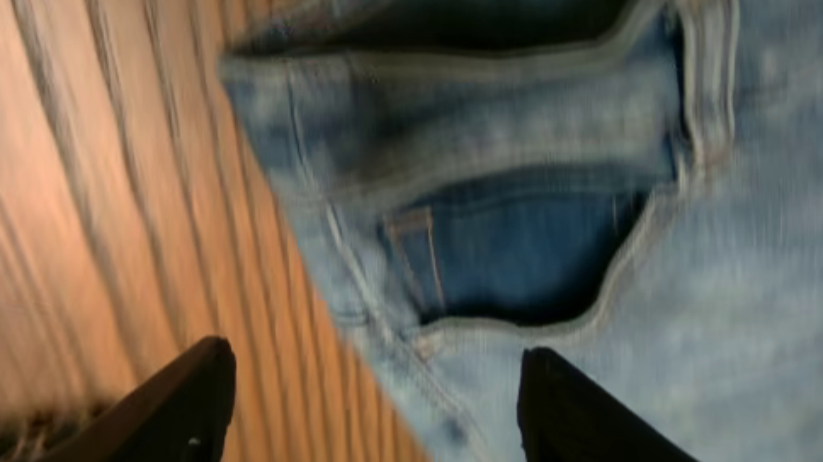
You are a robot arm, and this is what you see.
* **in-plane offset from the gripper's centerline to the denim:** 5.5 cm right, then 2.3 cm up
